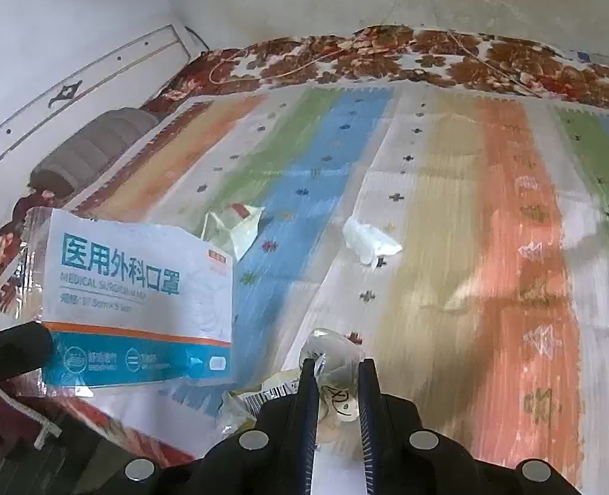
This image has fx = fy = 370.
**Question:** What is the distance between the camera and the spot at (365, 173)? In cm, please. Answer in a sentence.
**Answer:** The camera is 56.4cm from the spot at (365, 173).

**Question:** How far away does the spot at (299, 386) sit from the point where this was shot? In cm, please. Answer in a sentence.
**Answer:** It's 10.0cm away.

**Question:** The spot at (299, 386) is how far from the spot at (338, 351)? In cm, please. Tell me briefly.
**Answer:** Approximately 2.4cm.

**Question:** the spot at (53, 406) further from lens than the spot at (107, 307)
Answer yes or no.
**Answer:** yes

**Question:** Is the spot at (267, 47) further away from the camera than the spot at (338, 351)? Answer yes or no.
**Answer:** yes

